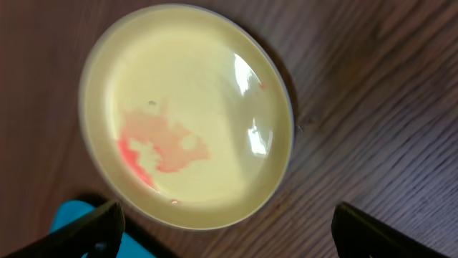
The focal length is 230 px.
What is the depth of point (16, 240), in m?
0.356
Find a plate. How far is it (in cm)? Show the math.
Pixel: (187, 113)
Edge pixels: (98, 41), (273, 191)
Apparent size = √((273 - 98)² + (191 - 41)²) = 230 px
Real size ≈ 17.7 cm
Distance = focal length × real size / apparent size = 230 × 17.7 / 230 = 17.7 cm
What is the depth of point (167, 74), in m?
0.183
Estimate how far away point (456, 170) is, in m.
0.159
